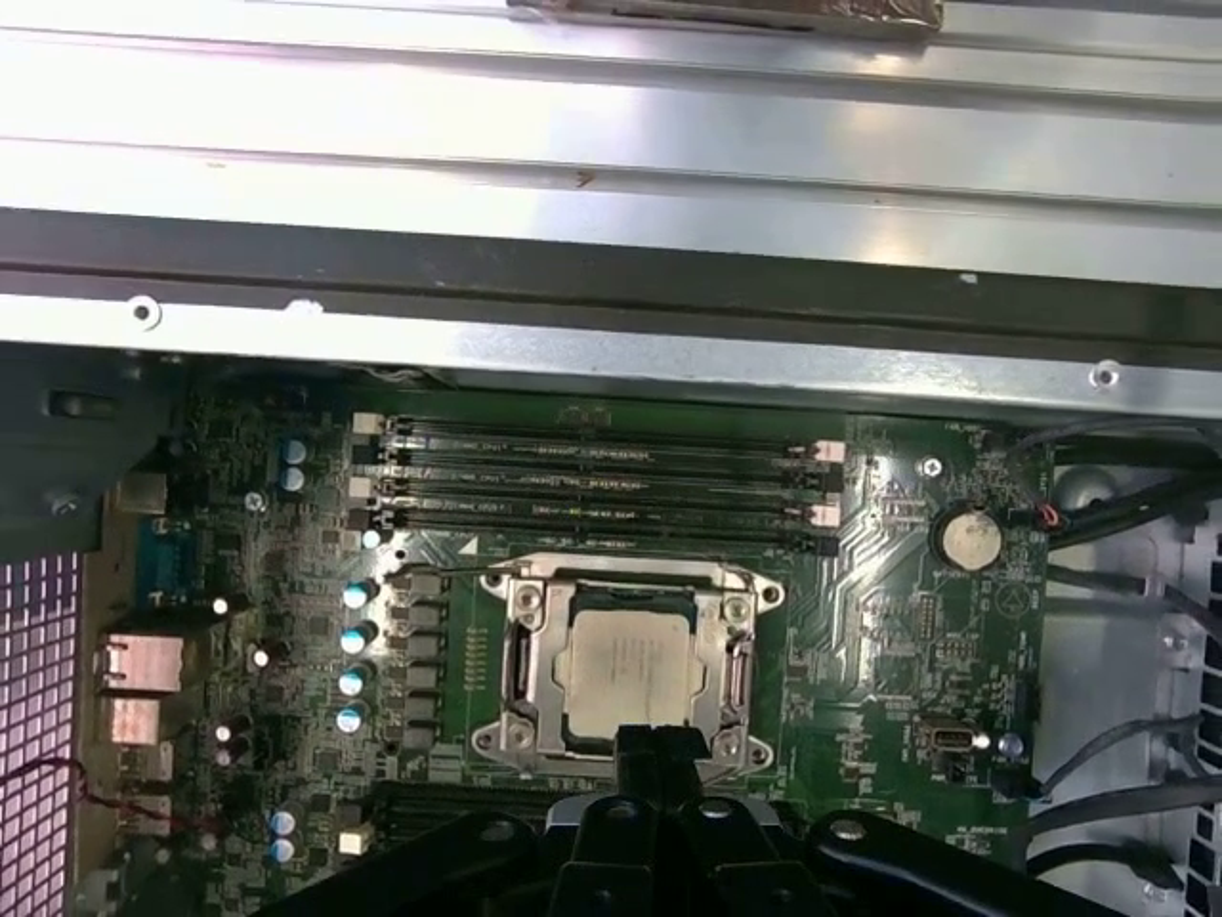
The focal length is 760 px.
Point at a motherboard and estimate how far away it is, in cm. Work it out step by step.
Pixel: (413, 597)
Opposite edges: (108, 642), (1037, 679)
Size in the image = sqrt((1037 - 108)**2 + (679 - 642)**2) = 930 px
Real size ~ 30.7 cm
Distance = focal length * real size / size in the image = 760 * 30.7 / 930 = 25.1 cm
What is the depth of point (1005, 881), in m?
0.10
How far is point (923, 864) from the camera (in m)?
0.10
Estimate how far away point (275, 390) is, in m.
0.26
